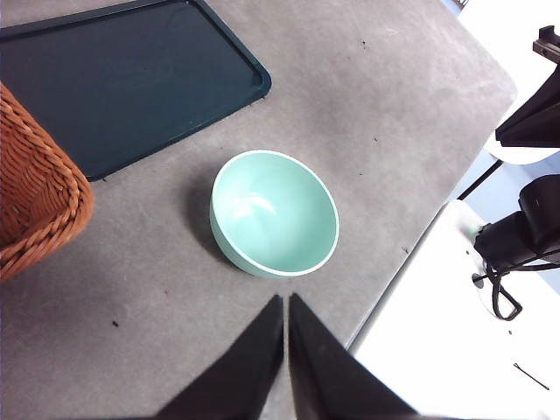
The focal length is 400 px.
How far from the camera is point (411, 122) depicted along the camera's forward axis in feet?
1.970

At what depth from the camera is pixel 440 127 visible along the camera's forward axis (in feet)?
2.077

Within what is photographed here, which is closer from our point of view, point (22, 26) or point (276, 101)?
point (22, 26)

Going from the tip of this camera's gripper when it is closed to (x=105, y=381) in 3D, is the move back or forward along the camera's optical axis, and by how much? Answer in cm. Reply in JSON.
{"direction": "forward", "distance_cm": 15.4}

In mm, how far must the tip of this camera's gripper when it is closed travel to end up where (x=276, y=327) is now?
24

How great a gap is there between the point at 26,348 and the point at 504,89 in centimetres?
89.1

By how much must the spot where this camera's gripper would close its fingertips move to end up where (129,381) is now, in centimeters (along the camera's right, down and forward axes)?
(-11.2, 9.2, 16.0)

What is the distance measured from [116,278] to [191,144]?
15.3cm

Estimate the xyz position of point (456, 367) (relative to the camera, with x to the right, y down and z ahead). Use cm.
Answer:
(18.0, 16.7, 42.5)

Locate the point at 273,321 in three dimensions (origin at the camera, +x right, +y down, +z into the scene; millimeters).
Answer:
(-3, 28, 102)

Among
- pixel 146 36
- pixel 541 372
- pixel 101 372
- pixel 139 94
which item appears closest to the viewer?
pixel 101 372

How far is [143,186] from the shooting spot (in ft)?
1.161

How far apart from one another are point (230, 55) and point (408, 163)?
10.81 inches

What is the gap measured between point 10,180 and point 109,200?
0.070 metres

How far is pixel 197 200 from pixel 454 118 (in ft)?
1.603

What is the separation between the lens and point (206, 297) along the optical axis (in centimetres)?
33.6

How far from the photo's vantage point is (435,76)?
2.306ft

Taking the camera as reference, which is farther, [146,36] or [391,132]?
[391,132]

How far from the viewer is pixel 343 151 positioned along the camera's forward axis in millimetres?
500

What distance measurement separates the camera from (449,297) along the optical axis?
1.535ft

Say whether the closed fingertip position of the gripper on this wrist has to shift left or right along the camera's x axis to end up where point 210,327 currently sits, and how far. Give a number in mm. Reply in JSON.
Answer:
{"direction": "left", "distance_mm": 63}

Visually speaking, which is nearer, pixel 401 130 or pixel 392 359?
pixel 392 359

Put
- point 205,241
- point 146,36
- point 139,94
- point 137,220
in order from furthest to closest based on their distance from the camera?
point 146,36 > point 139,94 > point 205,241 > point 137,220

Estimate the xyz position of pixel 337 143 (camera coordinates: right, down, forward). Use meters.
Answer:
(0.064, -0.084, 0.501)

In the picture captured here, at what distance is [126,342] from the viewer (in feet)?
0.961

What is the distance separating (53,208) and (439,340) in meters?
0.388

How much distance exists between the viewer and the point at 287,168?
0.381 meters
